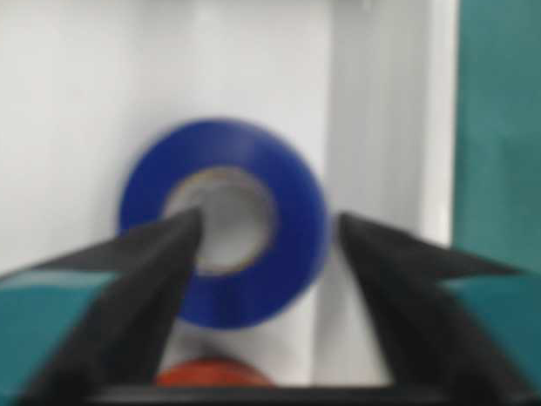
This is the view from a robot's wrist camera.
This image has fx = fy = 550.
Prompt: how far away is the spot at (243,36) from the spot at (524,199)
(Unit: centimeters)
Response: 12.3

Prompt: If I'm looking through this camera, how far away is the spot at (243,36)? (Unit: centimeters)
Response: 22.0

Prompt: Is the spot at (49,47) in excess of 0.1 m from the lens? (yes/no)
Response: Yes.

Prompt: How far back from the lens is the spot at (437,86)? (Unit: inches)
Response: 6.7

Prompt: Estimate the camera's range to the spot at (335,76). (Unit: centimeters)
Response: 21.4

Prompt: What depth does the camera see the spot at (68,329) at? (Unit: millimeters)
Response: 91

